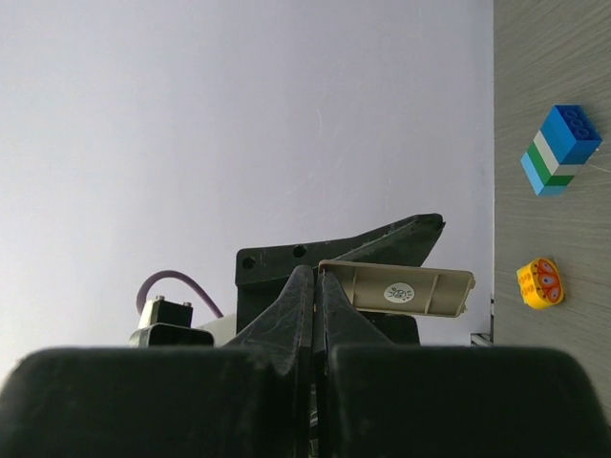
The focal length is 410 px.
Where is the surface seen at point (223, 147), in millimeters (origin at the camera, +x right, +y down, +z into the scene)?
(-147, -148, 758)

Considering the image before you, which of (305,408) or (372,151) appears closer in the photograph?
(305,408)

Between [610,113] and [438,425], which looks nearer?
[438,425]

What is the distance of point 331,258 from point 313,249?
15 mm

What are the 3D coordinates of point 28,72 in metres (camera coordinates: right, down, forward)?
(-0.489, -0.276, 0.747)

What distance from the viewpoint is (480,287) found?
780 millimetres

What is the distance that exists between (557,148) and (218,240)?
1.835ft

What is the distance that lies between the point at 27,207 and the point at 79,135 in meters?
0.161

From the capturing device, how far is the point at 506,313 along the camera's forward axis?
0.671 meters

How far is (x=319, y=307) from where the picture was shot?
10.5 centimetres

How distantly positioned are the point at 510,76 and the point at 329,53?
313 mm

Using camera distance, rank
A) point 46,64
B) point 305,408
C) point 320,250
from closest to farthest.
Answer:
point 305,408
point 320,250
point 46,64

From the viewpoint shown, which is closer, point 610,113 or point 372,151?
point 610,113

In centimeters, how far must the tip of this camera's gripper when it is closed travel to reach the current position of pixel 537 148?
49.1

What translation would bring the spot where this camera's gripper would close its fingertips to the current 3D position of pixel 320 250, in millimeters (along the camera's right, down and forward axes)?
(4, -6, 63)

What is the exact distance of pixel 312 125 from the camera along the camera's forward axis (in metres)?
0.760

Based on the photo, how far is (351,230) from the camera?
0.769m

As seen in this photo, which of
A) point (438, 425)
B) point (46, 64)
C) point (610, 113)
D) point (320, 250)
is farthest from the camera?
point (46, 64)

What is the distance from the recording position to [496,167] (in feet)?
2.262

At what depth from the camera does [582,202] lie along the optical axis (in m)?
0.481

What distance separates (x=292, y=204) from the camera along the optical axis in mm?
768

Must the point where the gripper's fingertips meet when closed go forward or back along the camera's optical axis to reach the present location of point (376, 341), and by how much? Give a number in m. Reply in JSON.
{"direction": "back", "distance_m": 0.068}

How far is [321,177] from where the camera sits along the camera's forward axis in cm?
76.6

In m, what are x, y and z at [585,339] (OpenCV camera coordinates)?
(0.342, 0.135, 0.483)

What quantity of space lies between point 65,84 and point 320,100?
1.488 ft

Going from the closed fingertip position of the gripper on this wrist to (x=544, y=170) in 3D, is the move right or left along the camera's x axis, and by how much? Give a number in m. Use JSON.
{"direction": "right", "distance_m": 0.299}

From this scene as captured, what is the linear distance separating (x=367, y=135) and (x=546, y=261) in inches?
14.85
